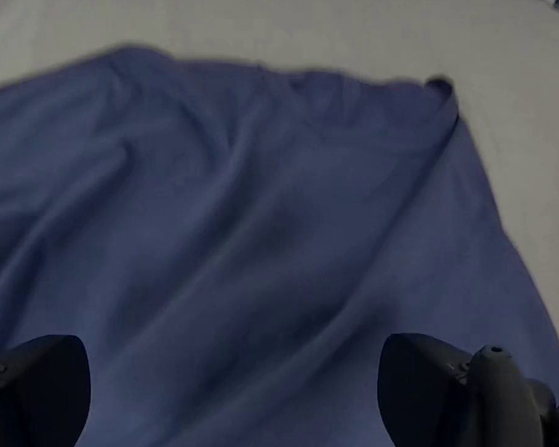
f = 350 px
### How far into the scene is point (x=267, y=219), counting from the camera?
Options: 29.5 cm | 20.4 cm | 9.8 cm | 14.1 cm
20.4 cm

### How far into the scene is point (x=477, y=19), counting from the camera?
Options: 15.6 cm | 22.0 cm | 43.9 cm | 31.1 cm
43.9 cm

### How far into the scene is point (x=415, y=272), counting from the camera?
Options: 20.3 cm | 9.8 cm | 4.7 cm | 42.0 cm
20.3 cm

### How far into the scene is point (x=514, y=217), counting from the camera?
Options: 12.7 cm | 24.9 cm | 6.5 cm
24.9 cm

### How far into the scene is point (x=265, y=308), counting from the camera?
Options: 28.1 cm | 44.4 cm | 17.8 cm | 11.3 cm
17.8 cm

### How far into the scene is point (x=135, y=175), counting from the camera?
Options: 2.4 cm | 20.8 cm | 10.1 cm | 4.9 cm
20.8 cm

